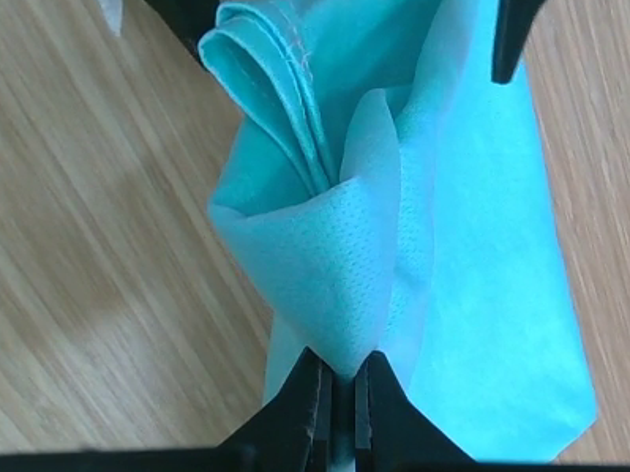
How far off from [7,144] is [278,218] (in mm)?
121

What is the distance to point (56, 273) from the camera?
0.21 meters

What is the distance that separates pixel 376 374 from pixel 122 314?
12.4 cm

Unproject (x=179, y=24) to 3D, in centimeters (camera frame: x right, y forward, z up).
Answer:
(-3.9, 18.8, 6.1)

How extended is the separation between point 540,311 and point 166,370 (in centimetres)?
16.2

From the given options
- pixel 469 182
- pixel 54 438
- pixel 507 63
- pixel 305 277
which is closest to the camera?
pixel 305 277

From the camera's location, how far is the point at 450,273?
0.824 ft

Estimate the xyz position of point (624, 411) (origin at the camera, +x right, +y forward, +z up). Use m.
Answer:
(0.187, 0.352, -0.105)

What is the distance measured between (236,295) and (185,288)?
0.02 m

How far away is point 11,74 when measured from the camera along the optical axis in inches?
7.77

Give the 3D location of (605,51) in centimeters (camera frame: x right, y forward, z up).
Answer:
(14.8, 31.3, 9.4)

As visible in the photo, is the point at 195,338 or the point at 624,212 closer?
the point at 195,338

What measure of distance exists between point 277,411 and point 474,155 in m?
0.17

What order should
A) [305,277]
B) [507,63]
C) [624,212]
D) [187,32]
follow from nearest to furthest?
[305,277]
[507,63]
[187,32]
[624,212]

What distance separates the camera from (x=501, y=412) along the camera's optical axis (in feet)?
0.90

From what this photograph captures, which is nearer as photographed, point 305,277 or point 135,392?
point 305,277

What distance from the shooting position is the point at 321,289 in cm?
11.7

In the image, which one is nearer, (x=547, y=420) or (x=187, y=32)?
(x=187, y=32)

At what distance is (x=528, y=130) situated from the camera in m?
0.25

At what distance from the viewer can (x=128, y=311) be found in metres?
0.22

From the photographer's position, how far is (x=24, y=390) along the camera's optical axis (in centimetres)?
20.6

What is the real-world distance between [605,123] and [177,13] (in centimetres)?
23.3

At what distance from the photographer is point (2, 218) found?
0.654ft
